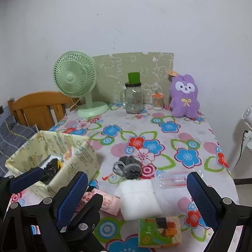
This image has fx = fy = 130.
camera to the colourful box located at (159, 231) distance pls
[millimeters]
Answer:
160
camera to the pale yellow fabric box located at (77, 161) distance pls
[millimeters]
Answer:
246
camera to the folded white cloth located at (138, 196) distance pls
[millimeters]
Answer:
228
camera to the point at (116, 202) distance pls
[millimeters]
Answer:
237
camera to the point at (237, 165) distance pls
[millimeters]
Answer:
758
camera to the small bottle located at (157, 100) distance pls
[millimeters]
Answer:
611
